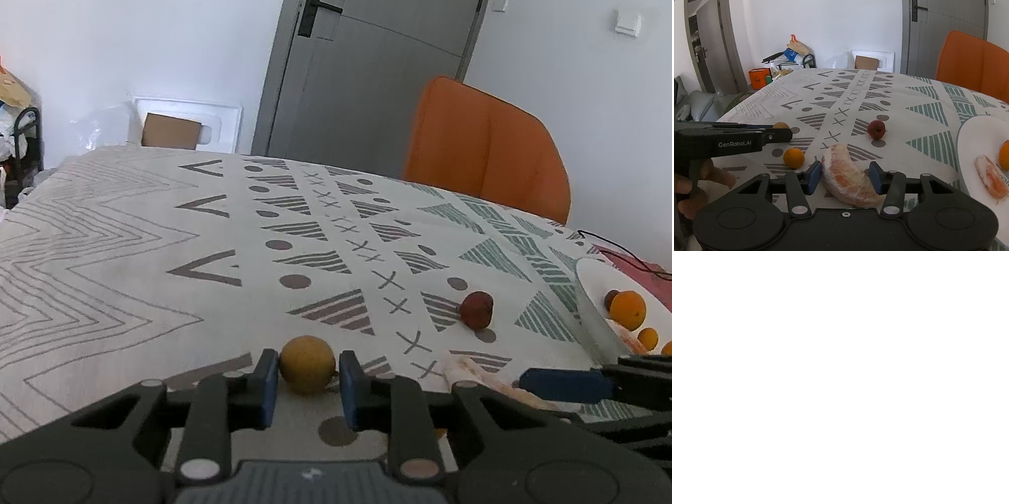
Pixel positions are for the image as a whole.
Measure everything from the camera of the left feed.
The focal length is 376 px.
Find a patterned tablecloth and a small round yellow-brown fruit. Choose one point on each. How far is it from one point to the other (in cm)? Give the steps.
Patterned tablecloth: at (112, 286), depth ~ 18.6 cm
Small round yellow-brown fruit: at (307, 362), depth ~ 14.6 cm
Difference across the image ~ 11.1 cm
Depth difference = 18.6 - 14.6 = 4.0 cm
Total distance = sqrt(difference across the image**2 + depth difference**2) = sqrt(11.1**2 + 4.0**2) = 11.8 cm
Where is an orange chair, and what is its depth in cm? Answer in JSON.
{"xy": [485, 154], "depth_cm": 73.3}
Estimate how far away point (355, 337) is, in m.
0.202
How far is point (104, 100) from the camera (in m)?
1.290
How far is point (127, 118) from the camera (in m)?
1.221
